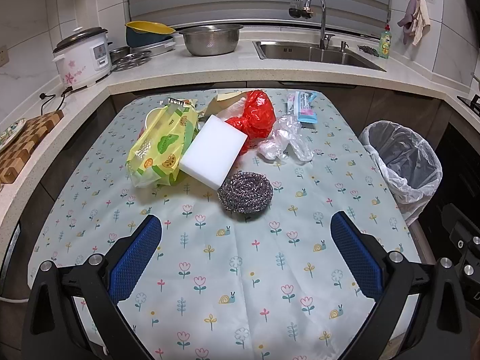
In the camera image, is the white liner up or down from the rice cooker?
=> down
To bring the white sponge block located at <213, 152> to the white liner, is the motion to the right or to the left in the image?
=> right
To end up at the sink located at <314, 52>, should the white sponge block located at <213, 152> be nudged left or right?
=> right
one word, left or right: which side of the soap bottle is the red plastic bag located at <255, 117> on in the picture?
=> left
